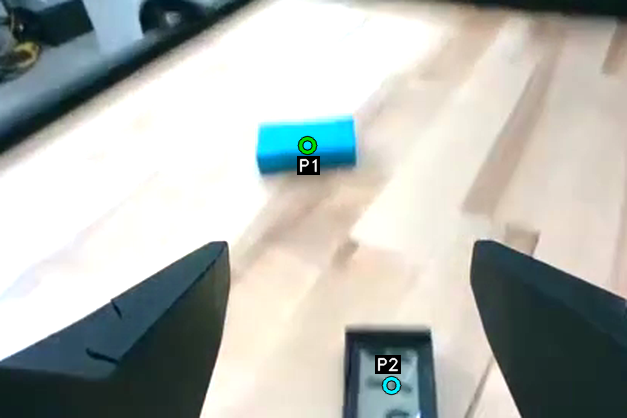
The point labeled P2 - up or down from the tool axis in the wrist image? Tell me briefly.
Looks like down.
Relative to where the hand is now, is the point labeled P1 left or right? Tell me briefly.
My answer: left.
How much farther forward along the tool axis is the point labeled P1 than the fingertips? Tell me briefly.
7.7 inches forward.
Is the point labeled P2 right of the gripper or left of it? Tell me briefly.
Right, judging by the image.
